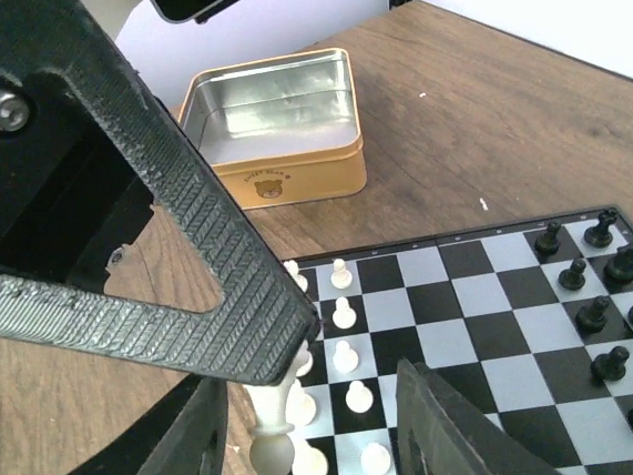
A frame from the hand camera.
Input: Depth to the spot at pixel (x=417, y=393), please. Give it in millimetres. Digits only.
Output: 84
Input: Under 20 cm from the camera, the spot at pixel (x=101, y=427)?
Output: No
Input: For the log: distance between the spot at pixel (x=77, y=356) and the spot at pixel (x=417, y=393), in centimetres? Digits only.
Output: 33.8
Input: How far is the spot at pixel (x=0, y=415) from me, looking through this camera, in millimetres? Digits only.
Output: 316
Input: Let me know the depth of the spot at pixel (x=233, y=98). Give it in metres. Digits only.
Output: 0.527
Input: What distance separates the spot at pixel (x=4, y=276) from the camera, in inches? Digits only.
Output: 2.9
